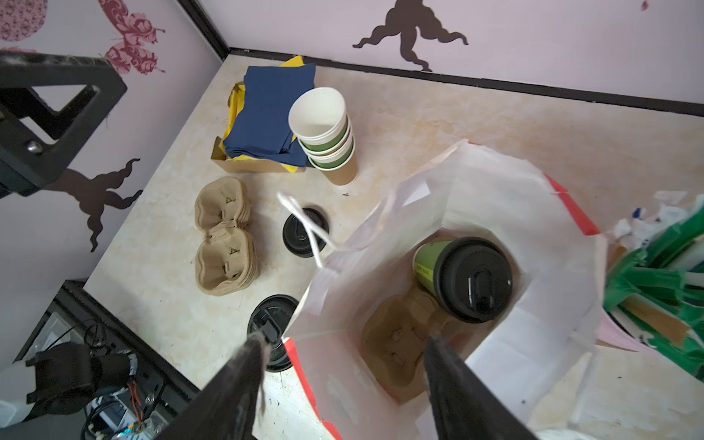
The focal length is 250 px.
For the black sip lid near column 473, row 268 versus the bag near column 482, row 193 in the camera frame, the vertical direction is down.
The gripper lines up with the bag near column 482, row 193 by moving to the right.
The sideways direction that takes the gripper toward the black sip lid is right.
